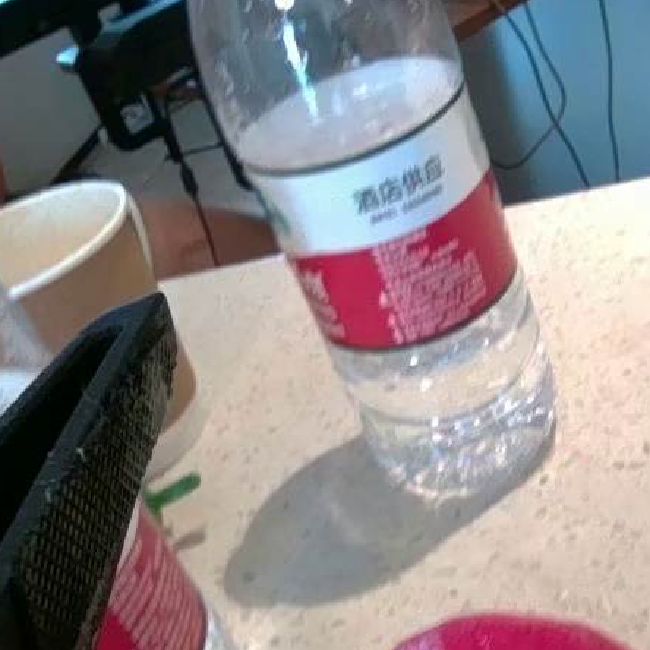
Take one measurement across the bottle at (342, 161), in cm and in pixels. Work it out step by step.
Physical size ~ 6.0 cm
Edge pixels: (258, 190), (474, 117)
Size in the image = sqrt((474 - 258)**2 + (190 - 117)**2) = 228 px
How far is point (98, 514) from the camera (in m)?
0.092
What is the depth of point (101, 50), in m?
0.797
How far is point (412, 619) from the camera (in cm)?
27.0
